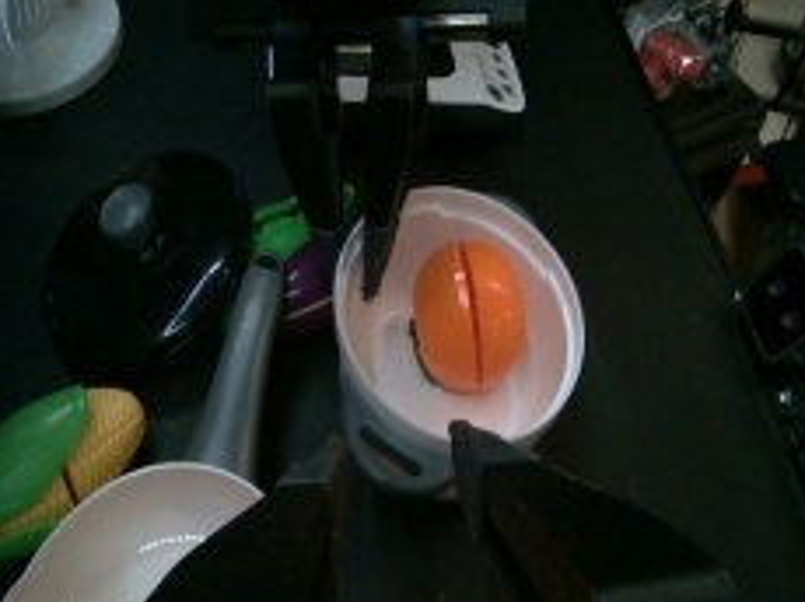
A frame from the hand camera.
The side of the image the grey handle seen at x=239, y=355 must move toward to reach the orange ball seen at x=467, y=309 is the right.
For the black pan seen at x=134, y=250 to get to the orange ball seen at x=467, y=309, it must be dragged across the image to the right.
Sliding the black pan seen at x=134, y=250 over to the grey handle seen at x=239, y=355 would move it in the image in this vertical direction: down.
